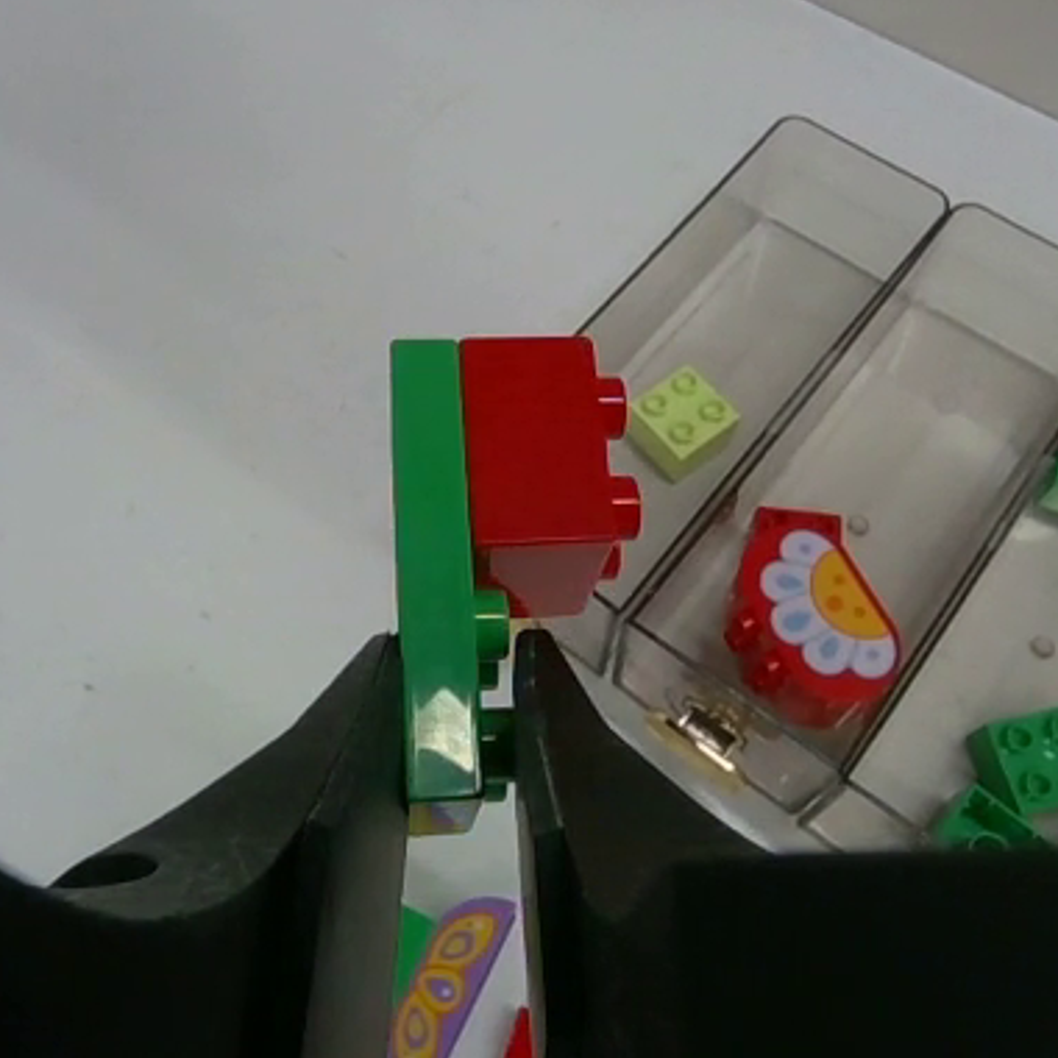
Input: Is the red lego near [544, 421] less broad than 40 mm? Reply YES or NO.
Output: YES
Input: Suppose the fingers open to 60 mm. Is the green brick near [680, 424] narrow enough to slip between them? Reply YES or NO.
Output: YES
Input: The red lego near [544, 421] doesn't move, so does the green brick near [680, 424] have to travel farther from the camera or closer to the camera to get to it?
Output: closer
